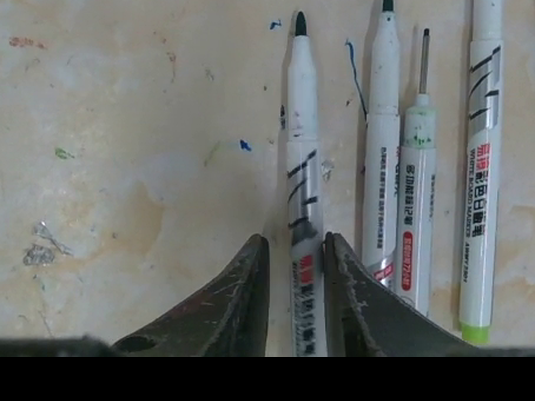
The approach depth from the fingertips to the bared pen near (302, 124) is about 2.8 cm.
